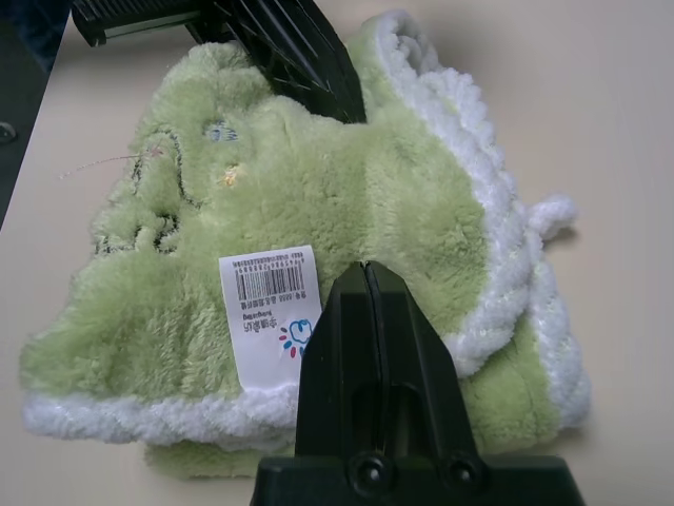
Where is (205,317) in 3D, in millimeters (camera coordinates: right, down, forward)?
(-35, 18, 116)

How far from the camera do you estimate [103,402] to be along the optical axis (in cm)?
10.6

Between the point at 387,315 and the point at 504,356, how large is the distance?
3.6 centimetres

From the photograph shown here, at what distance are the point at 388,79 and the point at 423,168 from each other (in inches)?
1.55

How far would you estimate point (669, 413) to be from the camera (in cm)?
10.5

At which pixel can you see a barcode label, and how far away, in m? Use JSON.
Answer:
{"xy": [269, 291], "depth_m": 0.118}

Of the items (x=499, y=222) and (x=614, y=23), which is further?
(x=614, y=23)

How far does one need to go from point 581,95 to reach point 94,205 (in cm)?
20.5

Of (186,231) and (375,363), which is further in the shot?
(186,231)

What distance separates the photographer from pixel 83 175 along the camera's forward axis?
7.77 inches

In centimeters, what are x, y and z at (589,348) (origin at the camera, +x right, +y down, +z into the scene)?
(7.2, 2.6, 11.4)

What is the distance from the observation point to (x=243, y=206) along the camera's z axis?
0.133 meters

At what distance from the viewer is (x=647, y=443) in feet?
0.340

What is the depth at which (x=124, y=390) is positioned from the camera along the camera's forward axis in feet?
0.354

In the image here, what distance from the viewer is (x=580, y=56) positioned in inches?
6.05

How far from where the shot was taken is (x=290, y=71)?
164 mm

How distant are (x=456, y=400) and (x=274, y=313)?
5.6 centimetres

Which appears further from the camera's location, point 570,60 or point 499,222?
point 570,60
